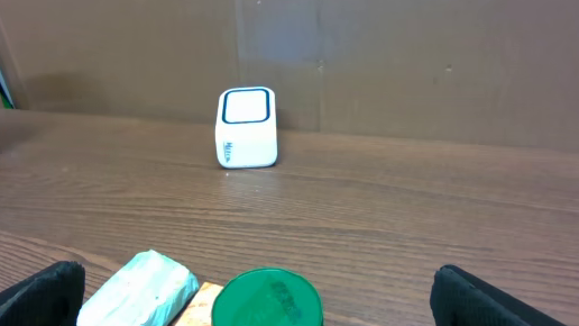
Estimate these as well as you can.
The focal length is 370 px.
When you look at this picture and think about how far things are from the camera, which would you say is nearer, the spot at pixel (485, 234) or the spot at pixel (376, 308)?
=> The spot at pixel (376, 308)
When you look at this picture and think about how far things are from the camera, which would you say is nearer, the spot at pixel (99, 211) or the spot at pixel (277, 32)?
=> The spot at pixel (99, 211)
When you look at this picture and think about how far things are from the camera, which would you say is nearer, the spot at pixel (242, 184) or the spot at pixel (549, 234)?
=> The spot at pixel (549, 234)
